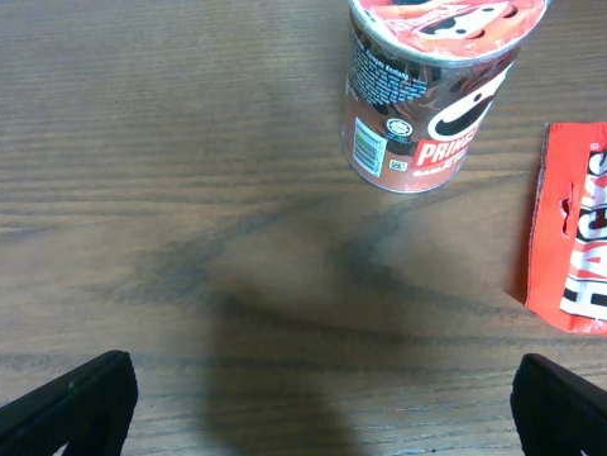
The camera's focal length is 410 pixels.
Prompt: What distance separates the spot at pixel x=406, y=124 from the spot at pixel x=507, y=82? Measure in centimeters.
Response: About 11.7 cm

Prompt: Compute the depth of the spot at pixel x=90, y=90 in camera coordinates. Measure in centimeters.
Response: About 25.1 cm

Prompt: Give me the range from the camera to the spot at pixel x=338, y=191. Measure in centimeters.
Response: About 21.7 cm

Prompt: What's the z-distance of the spot at pixel x=407, y=172 from the camera? Measure in centimeters.
Response: About 19.5 cm

Prompt: How far into the scene is the spot at pixel x=256, y=195, counting from the camera? Measure in centimeters.
Response: About 22.0 cm

Prompt: Depth to the spot at pixel x=507, y=82, please. Measure in centimeters.
Response: About 23.5 cm

Prompt: What's the straight distance from the spot at pixel x=338, y=191 over to the spot at pixel x=256, y=195? Measure in centimeters.
Response: About 4.4 cm

Prompt: Estimate how far the spot at pixel x=407, y=172 lies from the spot at pixel x=90, y=90 in the physical scene. Measure in centimeters.
Response: About 19.5 cm

